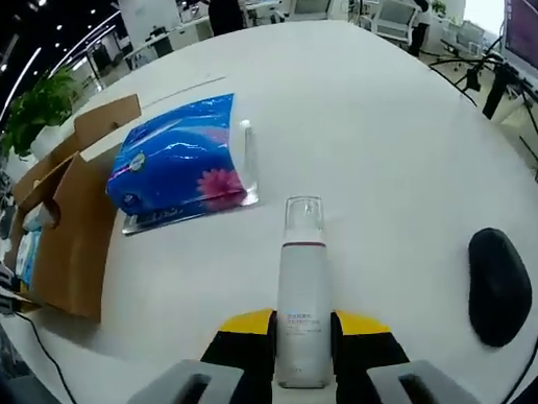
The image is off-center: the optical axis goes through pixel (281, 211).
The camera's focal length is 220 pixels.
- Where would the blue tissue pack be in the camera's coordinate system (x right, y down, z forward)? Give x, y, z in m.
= [-0.096, -0.040, 0.147]
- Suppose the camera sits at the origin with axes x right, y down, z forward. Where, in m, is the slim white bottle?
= [0.004, 0.037, 0.107]
